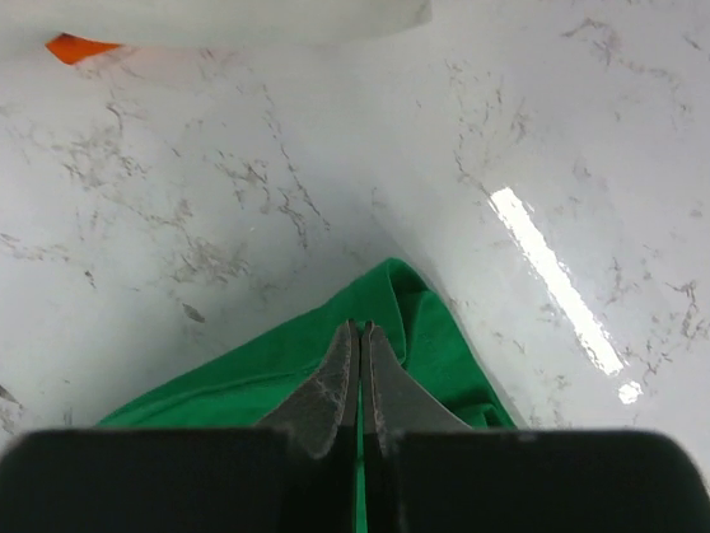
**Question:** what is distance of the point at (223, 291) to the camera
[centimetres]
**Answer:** about 23.4 centimetres

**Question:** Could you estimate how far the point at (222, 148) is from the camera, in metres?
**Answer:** about 0.217 metres

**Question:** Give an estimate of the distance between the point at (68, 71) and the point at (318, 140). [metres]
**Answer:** about 0.117 metres

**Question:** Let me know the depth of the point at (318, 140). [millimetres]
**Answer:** about 208 millimetres

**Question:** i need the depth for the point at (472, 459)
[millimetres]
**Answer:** about 32 millimetres

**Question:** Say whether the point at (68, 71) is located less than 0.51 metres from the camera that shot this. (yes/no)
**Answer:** yes

